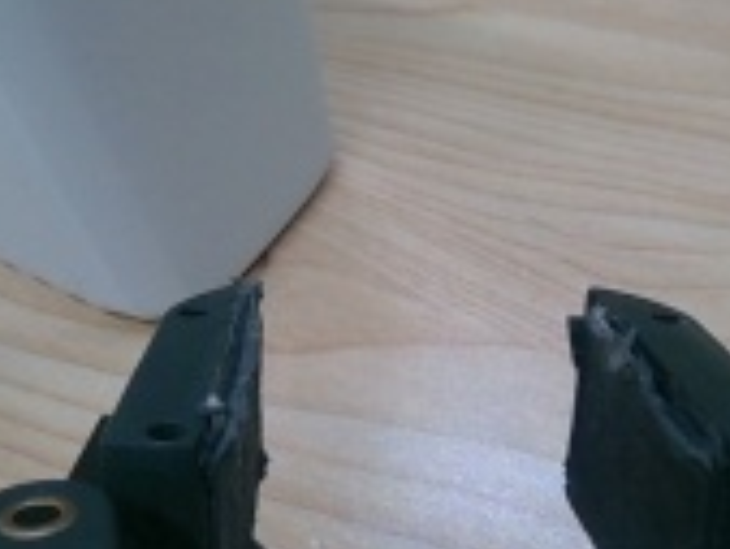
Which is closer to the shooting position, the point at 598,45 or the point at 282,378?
the point at 282,378

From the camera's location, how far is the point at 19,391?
0.193 m

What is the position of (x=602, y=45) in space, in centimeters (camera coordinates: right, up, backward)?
(5.9, 5.6, -23.8)

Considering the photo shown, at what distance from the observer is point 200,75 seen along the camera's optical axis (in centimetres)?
16.6

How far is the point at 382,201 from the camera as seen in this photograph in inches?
8.38

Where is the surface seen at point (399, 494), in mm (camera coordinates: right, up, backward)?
(6, -39, -165)

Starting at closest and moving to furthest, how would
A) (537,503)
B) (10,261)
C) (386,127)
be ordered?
(537,503), (10,261), (386,127)

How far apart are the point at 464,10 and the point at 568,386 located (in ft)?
0.401

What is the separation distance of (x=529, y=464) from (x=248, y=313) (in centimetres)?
8.2

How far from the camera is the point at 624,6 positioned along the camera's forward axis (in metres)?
0.247

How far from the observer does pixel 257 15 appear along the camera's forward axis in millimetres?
172

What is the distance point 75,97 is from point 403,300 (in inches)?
3.03

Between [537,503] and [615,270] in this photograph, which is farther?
[615,270]

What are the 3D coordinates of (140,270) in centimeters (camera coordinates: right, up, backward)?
(-4.4, 0.1, -18.1)

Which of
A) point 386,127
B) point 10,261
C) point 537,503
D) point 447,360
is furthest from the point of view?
point 386,127

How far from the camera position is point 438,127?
0.227m

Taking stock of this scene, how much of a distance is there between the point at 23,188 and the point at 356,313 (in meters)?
0.069

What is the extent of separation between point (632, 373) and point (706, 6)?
0.594ft

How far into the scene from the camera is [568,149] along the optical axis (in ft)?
0.706

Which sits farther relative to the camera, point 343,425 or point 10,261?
point 10,261

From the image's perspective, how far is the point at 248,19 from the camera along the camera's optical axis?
0.170 meters

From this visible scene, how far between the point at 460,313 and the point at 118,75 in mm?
80

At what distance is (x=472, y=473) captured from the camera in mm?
166
